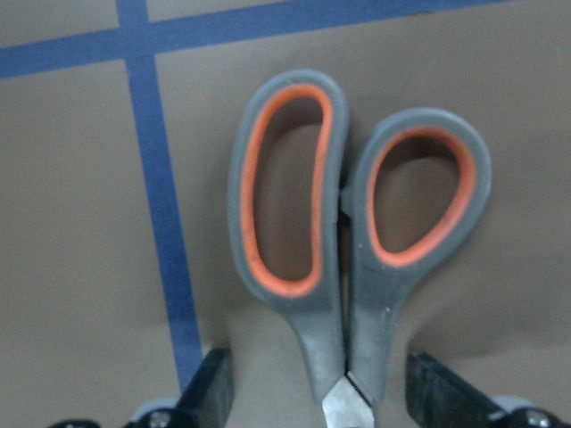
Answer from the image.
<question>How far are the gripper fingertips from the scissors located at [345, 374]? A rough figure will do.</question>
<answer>0.03 meters</answer>
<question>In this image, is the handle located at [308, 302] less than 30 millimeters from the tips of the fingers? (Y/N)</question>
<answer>N</answer>
